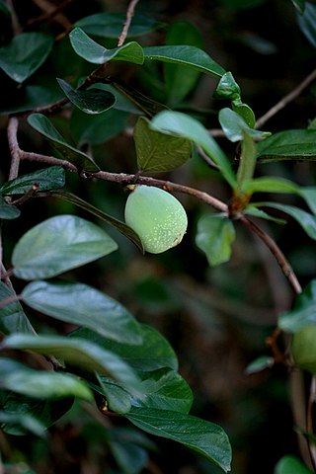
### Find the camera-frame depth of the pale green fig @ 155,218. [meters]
0.614

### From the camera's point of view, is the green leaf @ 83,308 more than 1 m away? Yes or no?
No.

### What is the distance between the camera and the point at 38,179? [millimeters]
623

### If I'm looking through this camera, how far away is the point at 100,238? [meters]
0.544

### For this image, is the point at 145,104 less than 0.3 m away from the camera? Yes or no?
No.

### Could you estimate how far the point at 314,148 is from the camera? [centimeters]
64.3

